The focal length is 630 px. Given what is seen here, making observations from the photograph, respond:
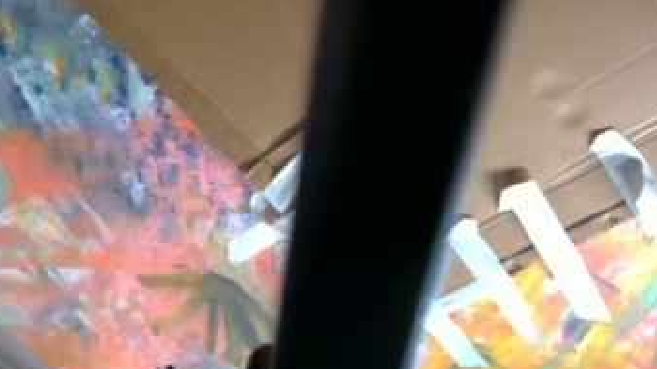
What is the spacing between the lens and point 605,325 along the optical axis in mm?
1138

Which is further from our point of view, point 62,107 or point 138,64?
point 62,107

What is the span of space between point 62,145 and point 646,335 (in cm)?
106.1

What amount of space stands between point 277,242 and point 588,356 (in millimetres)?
603

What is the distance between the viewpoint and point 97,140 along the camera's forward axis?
1.025 m

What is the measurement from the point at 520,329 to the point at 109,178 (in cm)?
78.1

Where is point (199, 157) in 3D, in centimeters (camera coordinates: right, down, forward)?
(-21.6, -4.5, 103.1)

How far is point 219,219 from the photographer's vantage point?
109.4 centimetres

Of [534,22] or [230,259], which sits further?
[230,259]

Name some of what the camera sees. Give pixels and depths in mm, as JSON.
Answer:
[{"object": "phone", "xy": [399, 132], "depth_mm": 53}]

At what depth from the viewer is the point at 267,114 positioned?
0.950 m

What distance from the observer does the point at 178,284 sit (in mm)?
1184

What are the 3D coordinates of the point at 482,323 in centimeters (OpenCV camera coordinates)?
(27.4, 25.2, 116.5)

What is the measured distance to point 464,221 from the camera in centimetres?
104.2

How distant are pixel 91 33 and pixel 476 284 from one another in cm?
75.8

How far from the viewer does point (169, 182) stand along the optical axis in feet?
3.481

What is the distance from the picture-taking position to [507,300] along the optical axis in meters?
1.128

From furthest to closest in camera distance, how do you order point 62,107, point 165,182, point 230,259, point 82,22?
point 230,259
point 165,182
point 62,107
point 82,22
